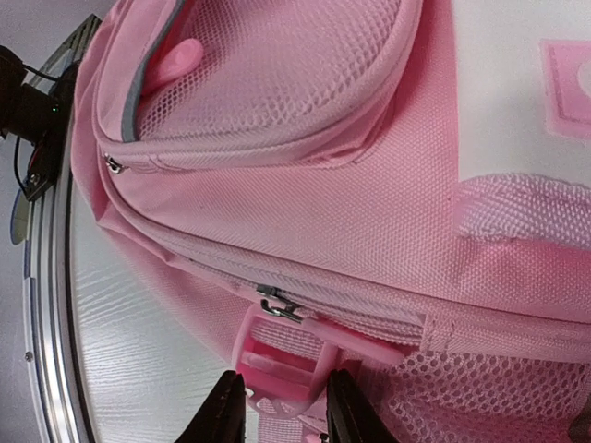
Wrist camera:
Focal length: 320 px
The actual distance between point [84, 42] and point [349, 359] is close to 524 mm.
Measured in 3D, the distance from point [297, 198] to point [92, 248] is 236 mm.
In this image, the depth of point [292, 263] is roughly 84 mm.
Point [92, 248] lies at roughly 241 mm from the camera.
The range from the camera to point [84, 42] is 357 mm.
